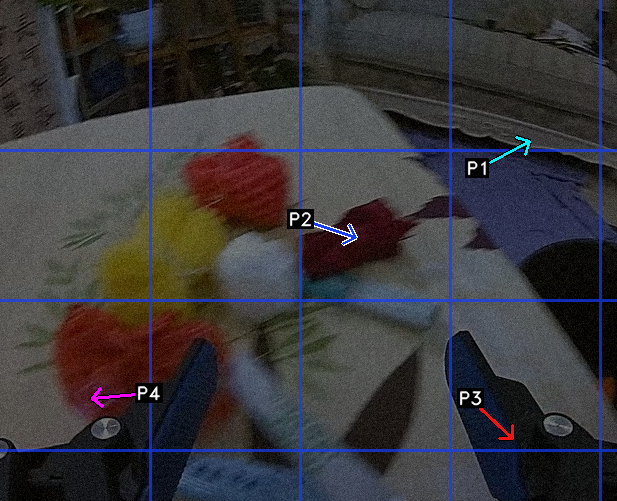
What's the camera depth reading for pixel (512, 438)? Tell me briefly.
The camera is separated from pixel (512, 438) by 0.070 metres.
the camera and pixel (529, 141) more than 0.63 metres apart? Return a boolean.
True
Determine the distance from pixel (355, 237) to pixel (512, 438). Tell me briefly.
The segment joining pixel (355, 237) and pixel (512, 438) has a length of 0.158 metres.
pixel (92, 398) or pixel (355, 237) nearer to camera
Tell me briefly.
Between pixel (92, 398) and pixel (355, 237), the one more in the foreground is pixel (92, 398).
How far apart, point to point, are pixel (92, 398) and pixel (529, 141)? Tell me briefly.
As the crow flies, pixel (92, 398) to pixel (529, 141) is 1.739 metres.
